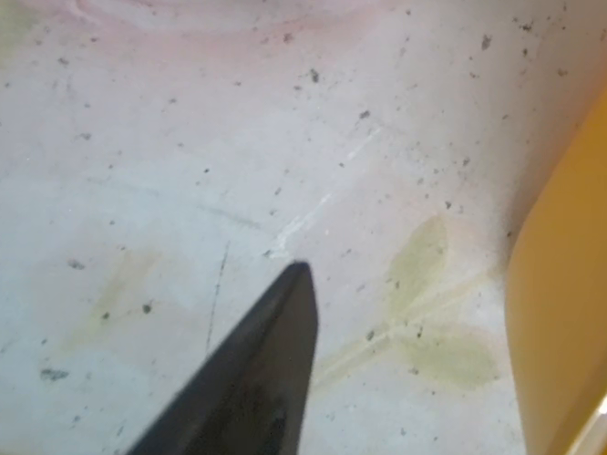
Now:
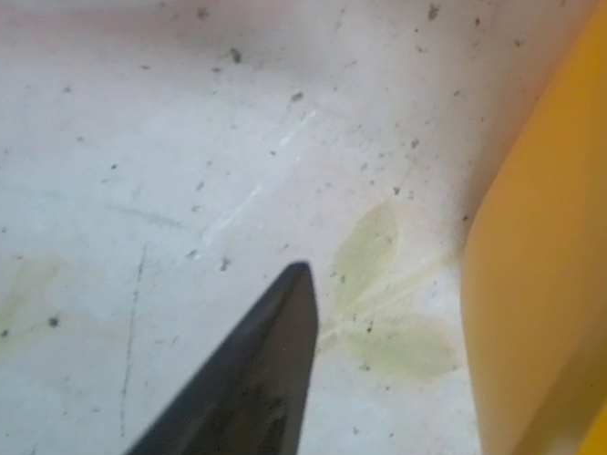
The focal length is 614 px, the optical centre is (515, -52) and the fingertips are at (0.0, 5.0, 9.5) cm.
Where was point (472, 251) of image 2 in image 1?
[515, 265]
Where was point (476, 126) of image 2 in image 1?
[522, 148]
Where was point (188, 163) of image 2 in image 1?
[268, 171]
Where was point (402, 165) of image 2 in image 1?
[454, 181]
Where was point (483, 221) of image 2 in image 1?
[526, 237]
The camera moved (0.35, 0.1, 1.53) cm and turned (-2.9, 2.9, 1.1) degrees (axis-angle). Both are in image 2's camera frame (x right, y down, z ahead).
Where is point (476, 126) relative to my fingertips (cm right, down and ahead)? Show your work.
Same point in image 1: (522, 148)
Lens distortion: small
Without the rotation = (522, 148) rotated by (2.9, -2.9, -1.1) degrees = (495, 114)
Shift in x = 495 − 476 = 19 px
Pixels from centre = 495 − 515 = -20 px
Depth = (focal length × move right − pixels from centre × move ahead) / shift = (614 × 0.35 − (-20) × 1.53) / 19 = (214.9 − (-30.6)) / 19 = 245.5 / 19 = 12.9 cm
Right of the camera ≈ -0.8 cm
Down from the camera ≈ 3.5 cm
Offset = (right, down, depth) − fingertips = (-0.8, 3.5, 12.9) − (0.0, 5.0, 9.5) = (-0.8, -1.5, 3.4) cm
Would the fingertips close on that exact spot? no
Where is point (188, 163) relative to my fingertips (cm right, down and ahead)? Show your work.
Same point in image 1: (268, 171)
Lens distortion: small
Without the rotation = (268, 171) rotated by (2.9, -2.9, -1.1) degrees = (240, 146)
Shift in x = 240 − 188 = 52 px
Pixels from centre = 240 − 515 = -275 px
Depth = (focal length × move right − pixels from centre × move ahead) / shift = (614 × 0.35 − (-275) × 1.53) / 52 = (214.9 − (-420.75)) / 52 = 635.65 / 52 = 12.2 cm
Right of the camera ≈ -6.5 cm
Down from the camera ≈ 4.0 cm
Offset = (right, down, depth) − fingertips = (-6.5, 4.0, 12.2) − (0.0, 5.0, 9.5) = (-6.5, -1.0, 2.7) cm
Would the fingertips close on that exact spot? no
